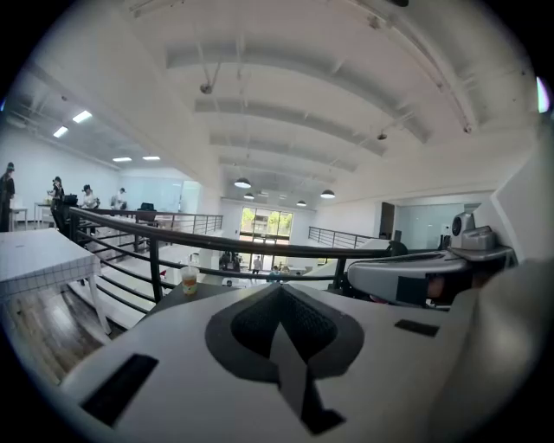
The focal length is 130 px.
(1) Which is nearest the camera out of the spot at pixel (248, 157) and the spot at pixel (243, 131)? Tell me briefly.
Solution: Pretty sure it's the spot at pixel (243, 131).
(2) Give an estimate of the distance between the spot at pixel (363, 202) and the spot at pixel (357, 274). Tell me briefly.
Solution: Estimated: 18.7 ft.
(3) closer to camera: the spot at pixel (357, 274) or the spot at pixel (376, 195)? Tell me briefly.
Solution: The spot at pixel (357, 274) is nearer.
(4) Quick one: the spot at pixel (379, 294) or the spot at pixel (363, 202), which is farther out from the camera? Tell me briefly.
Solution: The spot at pixel (363, 202) is the more distant one.
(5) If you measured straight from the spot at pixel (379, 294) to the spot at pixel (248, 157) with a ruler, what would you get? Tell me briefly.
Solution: About 20.1 ft apart.
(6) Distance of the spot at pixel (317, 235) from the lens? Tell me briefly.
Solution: Estimated at 23.3 ft.
